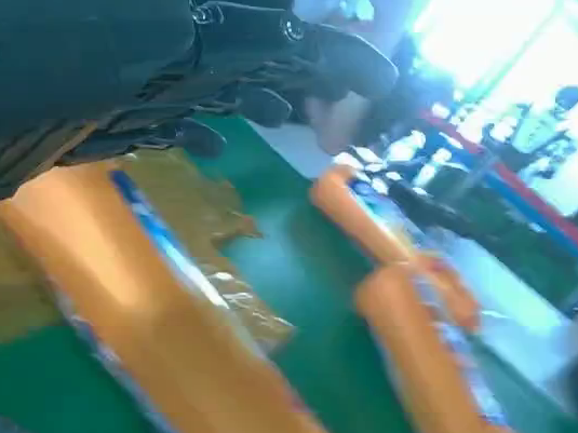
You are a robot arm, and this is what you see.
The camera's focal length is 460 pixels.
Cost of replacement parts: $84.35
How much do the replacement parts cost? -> $84.35
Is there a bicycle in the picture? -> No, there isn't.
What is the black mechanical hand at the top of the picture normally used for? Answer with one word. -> Grasping
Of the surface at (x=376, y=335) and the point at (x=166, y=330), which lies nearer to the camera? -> the point at (x=166, y=330)
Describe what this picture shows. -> A black robotic hand reaches over a green surface holding several blurry orange objects and a piece of crinkled gold-coloured material, with a bright, cluttered background.
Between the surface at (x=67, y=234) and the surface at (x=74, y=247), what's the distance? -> approx. 1.0 cm
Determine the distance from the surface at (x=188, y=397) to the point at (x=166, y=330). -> approx. 3.7 cm
